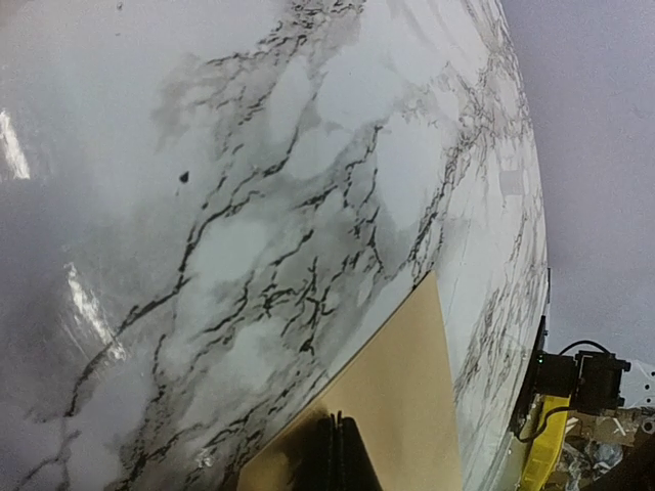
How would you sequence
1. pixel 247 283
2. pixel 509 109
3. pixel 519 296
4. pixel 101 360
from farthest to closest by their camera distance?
pixel 519 296 > pixel 509 109 > pixel 247 283 > pixel 101 360

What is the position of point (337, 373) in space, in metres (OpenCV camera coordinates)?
(0.001, 0.037, 0.102)

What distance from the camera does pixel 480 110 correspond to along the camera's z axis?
0.211 m

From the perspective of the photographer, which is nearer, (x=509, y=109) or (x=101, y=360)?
(x=101, y=360)

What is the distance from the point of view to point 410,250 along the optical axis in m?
0.135

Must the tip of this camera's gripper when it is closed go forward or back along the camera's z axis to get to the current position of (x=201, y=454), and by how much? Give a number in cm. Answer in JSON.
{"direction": "back", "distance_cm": 2.6}

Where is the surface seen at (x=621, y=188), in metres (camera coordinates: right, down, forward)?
(0.457, -0.101, 0.411)

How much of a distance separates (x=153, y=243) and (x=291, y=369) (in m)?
0.049

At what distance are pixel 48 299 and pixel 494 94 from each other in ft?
1.007

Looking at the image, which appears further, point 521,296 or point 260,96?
point 521,296

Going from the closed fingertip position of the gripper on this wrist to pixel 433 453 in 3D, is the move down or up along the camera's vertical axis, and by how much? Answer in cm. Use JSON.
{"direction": "down", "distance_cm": 5.8}

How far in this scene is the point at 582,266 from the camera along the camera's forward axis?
51.7cm

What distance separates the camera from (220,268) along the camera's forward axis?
7.3cm

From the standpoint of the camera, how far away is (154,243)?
0.061 metres

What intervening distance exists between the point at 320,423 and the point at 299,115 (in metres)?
0.090

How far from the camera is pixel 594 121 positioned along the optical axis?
391mm

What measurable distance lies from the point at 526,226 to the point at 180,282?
361 mm

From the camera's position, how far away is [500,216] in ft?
0.800

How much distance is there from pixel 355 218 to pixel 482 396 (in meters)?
0.201

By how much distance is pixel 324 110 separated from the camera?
9.6 centimetres

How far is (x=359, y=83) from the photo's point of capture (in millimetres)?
109

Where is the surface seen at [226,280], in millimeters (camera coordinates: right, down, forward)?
(-24, 6, 74)

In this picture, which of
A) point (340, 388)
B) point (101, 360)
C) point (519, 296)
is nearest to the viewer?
point (101, 360)

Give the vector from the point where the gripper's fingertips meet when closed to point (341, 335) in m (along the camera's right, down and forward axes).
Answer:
(0.001, -0.028, 0.011)

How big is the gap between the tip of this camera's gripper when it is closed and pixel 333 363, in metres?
0.021

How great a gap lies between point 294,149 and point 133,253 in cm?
4.9

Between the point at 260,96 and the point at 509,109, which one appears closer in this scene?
the point at 260,96
